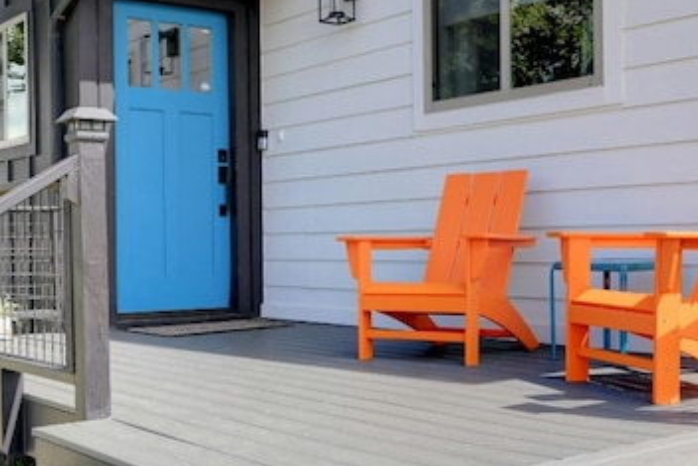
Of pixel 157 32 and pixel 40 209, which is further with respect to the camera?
pixel 157 32

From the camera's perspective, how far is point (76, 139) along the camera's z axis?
2.95 metres

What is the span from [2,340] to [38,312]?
43cm

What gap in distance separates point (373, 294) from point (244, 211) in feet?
7.92

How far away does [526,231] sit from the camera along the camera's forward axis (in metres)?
5.03

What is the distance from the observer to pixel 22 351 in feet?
12.1

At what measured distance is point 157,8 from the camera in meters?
6.27

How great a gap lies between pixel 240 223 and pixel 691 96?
10.6 feet

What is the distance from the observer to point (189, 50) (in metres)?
6.44

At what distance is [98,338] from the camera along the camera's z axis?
115 inches

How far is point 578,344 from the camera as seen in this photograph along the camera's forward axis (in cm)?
366

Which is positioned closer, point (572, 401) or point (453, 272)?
point (572, 401)

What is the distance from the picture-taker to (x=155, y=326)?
604 centimetres

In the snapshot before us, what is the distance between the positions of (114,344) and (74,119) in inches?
95.4

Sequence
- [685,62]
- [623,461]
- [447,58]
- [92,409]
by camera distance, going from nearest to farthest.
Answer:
1. [623,461]
2. [92,409]
3. [685,62]
4. [447,58]

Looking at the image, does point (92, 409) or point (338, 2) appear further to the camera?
point (338, 2)

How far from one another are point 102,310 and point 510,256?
225 centimetres

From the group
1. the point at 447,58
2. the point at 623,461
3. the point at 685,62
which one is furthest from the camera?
the point at 447,58

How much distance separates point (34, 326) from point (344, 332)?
7.64 ft

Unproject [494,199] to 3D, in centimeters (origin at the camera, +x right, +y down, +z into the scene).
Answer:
(72, -17, 480)

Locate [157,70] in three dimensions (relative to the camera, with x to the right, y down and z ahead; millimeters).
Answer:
(-1275, -1082, 6256)

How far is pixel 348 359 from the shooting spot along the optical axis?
4.43 meters

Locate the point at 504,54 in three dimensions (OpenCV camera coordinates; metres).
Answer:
(0.81, -0.93, 5.09)
